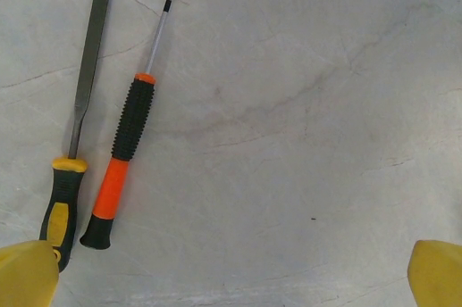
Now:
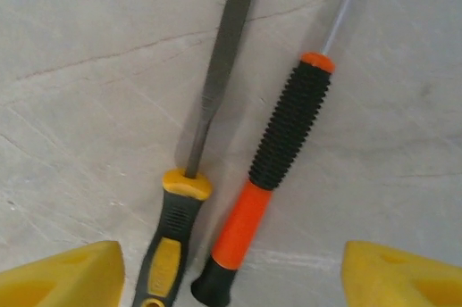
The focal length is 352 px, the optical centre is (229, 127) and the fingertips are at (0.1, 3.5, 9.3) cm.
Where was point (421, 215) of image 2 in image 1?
[232, 171]
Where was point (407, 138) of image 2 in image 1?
[213, 121]
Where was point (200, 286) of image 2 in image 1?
[86, 236]
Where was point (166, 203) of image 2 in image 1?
[56, 178]
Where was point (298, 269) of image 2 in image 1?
[157, 220]
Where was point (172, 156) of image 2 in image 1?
[59, 149]
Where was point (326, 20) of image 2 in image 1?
[148, 53]
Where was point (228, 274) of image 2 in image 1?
[106, 222]
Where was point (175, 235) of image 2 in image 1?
[64, 199]
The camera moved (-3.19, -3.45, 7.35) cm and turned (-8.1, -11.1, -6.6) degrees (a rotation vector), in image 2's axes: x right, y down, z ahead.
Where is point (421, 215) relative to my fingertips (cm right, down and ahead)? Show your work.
In image 1: (232, 171)
Lens distortion: small
Corrected for the turn = (232, 171) rotated by (8.1, 11.1, 6.6) degrees = (299, 125)
Disparity in x = 299 − 421 = -122 px
Pixels from centre = 299 − 229 = 70 px
Depth = (focal length × move right − pixels from centre × move ahead) / disparity = (352 × (-3.19) − 70 × 7.35) / (-122) = (-1122.88 − 514.5) / (-122) = -1637.38 / (-122) = 13.4 cm
Right of the camera = (x − centre x) × depth / focal length = (421 − 229) × 13.4 / 352 = 7.3 cm
Down from the camera = (y − centre y) × depth / focal length = (215 − 127) × 13.4 / 352 = 3.4 cm
From the fingertips = (right, down, depth) − fingertips = (7.3, 3.4, 13.4) − (0.1, 3.5, 9.3) = (7.2, -0.1, 4.1) cm
Would the fingertips close on that exact spot? no
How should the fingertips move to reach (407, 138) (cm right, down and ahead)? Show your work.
In image 1: (213, 121)
Lens distortion: small
Corrected for the turn = (213, 121) rotated by (8.1, 11.1, 6.6) degrees = (286, 73)
Disparity in x = 286 − 407 = -121 px
Pixels from centre = 286 − 229 = 57 px
Depth = (focal length × move right − pixels from centre × move ahead) / disparity = (352 × (-3.19) − 57 × 7.35) / (-121) = (-1122.88 − 418.95) / (-121) = -1541.83 / (-121) = 12.7 cm
Right of the camera = (x − centre x) × depth / focal length = (407 − 229) × 12.7 / 352 = 6.4 cm
Down from the camera = (y − centre y) × depth / focal length = (138 − 127) × 12.7 / 352 = 0.4 cm
From the fingertips = (right, down, depth) − fingertips = (6.4, 0.4, 12.7) − (0.1, 3.5, 9.3) = (6.3, -3.1, 3.4) cm
Would the fingertips close on that exact spot? no
